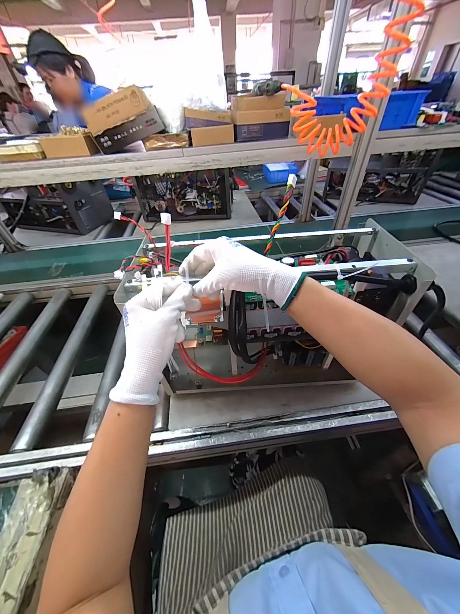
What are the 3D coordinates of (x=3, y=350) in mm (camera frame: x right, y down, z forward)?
(-935, 180, 915)

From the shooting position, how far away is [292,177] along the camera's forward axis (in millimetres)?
337

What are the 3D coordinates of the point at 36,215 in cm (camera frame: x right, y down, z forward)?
(-116.5, -54.9, 133.2)

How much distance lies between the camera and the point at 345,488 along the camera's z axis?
1049mm

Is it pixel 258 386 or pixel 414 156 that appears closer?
pixel 258 386

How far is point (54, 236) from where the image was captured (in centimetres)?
129.3

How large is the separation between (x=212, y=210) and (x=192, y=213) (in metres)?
0.12

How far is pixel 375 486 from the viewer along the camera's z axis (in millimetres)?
954

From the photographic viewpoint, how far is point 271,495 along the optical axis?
526mm

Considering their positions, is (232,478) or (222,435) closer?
(222,435)

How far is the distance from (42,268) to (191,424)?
1.10 metres

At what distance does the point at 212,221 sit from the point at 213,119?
0.62 m

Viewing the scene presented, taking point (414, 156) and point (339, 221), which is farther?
point (414, 156)

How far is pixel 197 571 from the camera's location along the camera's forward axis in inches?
18.04

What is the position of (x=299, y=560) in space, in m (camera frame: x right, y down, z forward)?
(0.076, 0.277, 0.242)

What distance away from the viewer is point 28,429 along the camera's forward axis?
504 mm

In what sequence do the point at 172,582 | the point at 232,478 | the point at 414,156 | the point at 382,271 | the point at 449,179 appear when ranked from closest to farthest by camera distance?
the point at 382,271 < the point at 172,582 < the point at 232,478 < the point at 414,156 < the point at 449,179

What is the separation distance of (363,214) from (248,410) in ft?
4.32

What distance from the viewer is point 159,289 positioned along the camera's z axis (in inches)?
10.62

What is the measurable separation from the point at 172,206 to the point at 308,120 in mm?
930

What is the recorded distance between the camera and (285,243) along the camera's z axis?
1047 mm

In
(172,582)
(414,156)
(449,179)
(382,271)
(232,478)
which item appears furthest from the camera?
(449,179)

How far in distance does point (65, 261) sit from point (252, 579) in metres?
1.25
